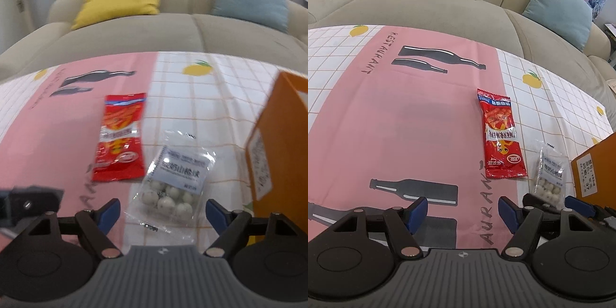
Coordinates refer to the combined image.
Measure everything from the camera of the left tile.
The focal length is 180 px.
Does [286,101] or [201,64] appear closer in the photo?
[286,101]

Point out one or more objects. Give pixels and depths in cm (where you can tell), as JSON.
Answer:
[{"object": "clear bag", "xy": [175, 180]}, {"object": "orange box", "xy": [292, 165], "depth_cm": 10.0}, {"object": "yellow cushion", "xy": [116, 11], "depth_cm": 64.5}]

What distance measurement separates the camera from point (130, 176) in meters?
0.20

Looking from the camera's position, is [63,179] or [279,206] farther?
[63,179]

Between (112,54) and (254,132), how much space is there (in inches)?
16.58

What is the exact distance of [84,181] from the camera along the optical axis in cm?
19.9

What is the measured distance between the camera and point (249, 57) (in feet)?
1.28

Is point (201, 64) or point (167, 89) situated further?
point (201, 64)

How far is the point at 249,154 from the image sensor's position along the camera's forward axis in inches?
7.31

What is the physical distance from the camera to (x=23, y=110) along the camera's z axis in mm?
313

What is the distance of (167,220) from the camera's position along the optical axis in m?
0.17

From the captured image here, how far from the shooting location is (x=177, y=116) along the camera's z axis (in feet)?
0.82

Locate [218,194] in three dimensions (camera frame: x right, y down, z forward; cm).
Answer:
(6.8, 4.3, 17.6)

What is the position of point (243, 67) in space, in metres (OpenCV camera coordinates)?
(0.206, -0.207, 0.343)

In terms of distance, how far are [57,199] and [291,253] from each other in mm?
222

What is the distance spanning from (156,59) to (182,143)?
25.7 cm

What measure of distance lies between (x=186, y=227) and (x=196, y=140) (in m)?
0.11

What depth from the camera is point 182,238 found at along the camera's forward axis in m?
0.15
